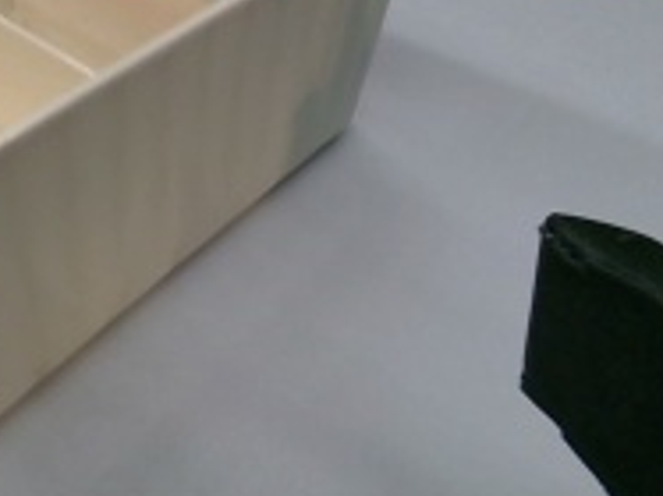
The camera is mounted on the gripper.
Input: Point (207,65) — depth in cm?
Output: Around 16.7 cm
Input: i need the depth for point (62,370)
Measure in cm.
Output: Around 19.6 cm
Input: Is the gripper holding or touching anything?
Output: No, the visible gripper finger doesn't appear to be holding or touching anything.
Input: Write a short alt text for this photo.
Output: A pale, divided box sits on a plain grey surface, with a dark gripper finger at the right edge.
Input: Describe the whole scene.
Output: Part of a cream-coloured box or tray with a divider inside fills the upper left of the view. It rests on a plain, light grey surface with soft shadows. A black piece that looks like a gripper finger comes in from the lower right, and the image is slightly blurry.
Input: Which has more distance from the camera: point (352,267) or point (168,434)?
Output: Point (352,267)
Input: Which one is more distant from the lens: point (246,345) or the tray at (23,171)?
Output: Point (246,345)
